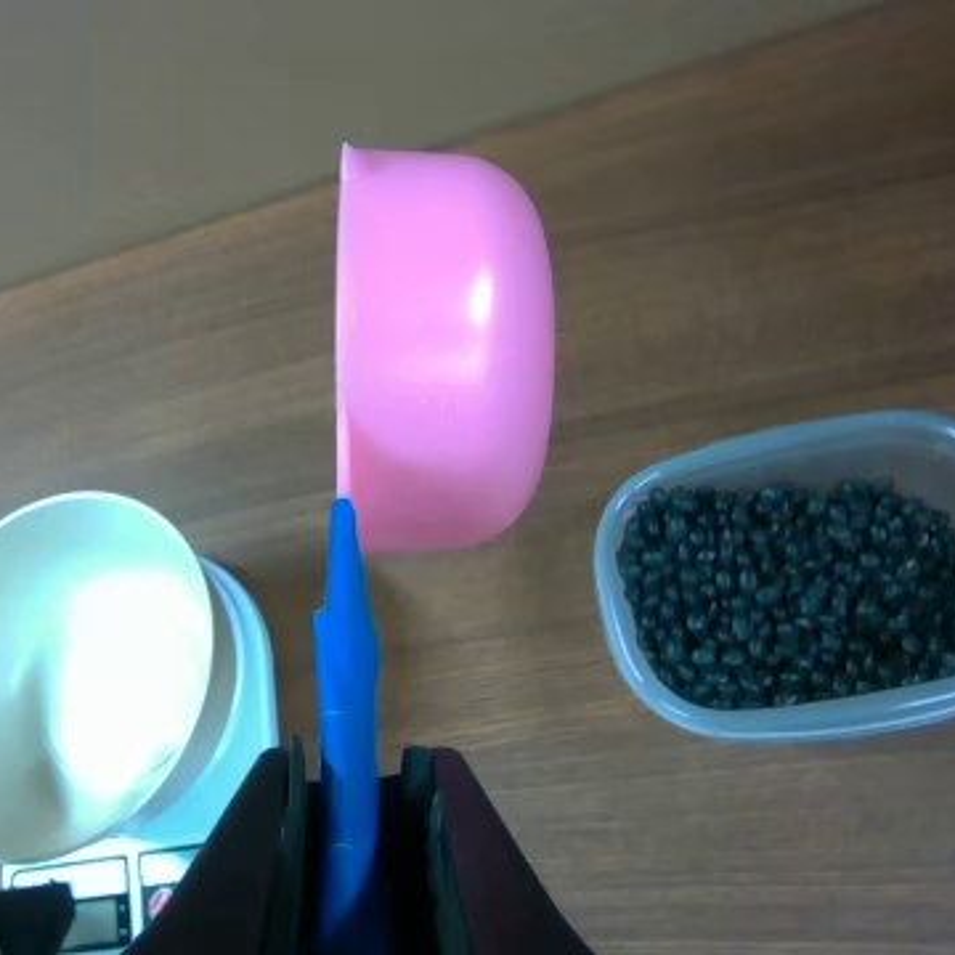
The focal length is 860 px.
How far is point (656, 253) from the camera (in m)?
0.49
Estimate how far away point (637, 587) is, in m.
0.35
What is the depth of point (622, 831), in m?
0.38
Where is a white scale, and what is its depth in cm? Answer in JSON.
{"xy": [123, 874], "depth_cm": 41.8}
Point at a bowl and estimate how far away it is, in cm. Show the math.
Position in the image: (919, 449)
Endpoints: (805, 426), (861, 733)
Size in the image = sqrt((861 - 805)^2 + (733 - 426)^2) = 312 px
Real size ≈ 12.2 cm
Distance from the camera = focal length * real size / size in the image = 860 * 12.2 / 312 = 33.6 cm
